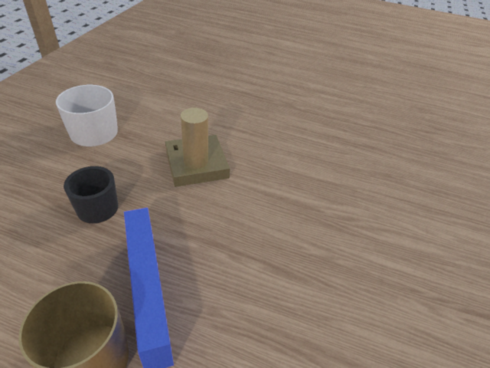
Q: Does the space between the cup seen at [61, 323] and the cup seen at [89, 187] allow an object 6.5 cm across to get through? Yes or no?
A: Yes
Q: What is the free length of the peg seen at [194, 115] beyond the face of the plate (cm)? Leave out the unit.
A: 6.8
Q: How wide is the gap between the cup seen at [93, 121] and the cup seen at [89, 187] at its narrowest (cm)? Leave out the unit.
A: 8.7
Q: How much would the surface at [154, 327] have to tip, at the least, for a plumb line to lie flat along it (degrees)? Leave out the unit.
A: 90
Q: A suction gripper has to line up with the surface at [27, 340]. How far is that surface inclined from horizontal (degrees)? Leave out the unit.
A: 90
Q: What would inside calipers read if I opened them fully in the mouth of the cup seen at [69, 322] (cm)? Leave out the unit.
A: 6.1
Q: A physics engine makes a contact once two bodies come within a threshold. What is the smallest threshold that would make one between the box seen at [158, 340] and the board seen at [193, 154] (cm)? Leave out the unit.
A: 7.5
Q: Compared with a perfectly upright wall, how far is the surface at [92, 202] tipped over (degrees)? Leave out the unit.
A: 3
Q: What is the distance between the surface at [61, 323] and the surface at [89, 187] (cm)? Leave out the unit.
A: 16.8
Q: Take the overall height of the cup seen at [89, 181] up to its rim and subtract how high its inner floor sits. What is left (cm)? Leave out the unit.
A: 3.7
